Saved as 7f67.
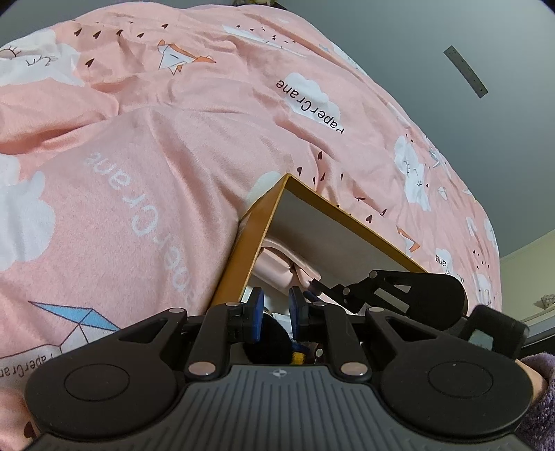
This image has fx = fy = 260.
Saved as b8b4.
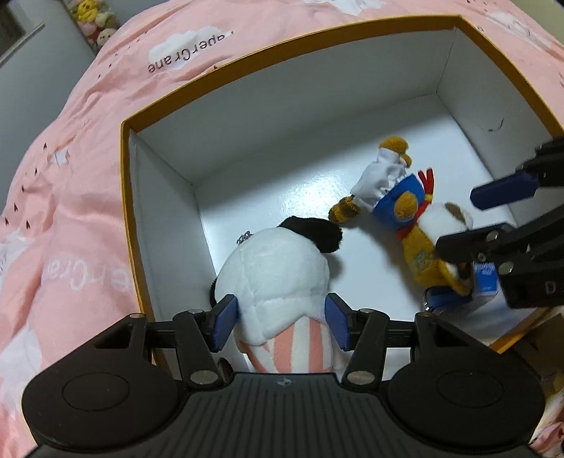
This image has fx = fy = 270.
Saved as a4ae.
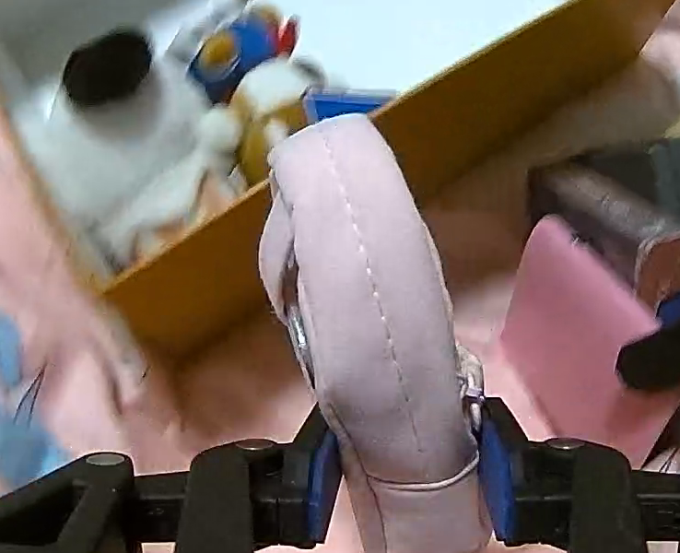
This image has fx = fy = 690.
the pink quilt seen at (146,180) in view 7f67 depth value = 174 mm
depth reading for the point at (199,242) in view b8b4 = 230 mm
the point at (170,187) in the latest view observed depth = 258 mm
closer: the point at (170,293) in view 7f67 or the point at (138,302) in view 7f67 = the point at (138,302) in view 7f67
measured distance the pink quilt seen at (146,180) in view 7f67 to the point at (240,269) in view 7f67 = 98 mm
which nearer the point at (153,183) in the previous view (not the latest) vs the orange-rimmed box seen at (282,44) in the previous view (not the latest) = the orange-rimmed box seen at (282,44) in the previous view (not the latest)
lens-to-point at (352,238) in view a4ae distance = 120 mm
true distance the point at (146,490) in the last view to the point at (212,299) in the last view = 158 mm
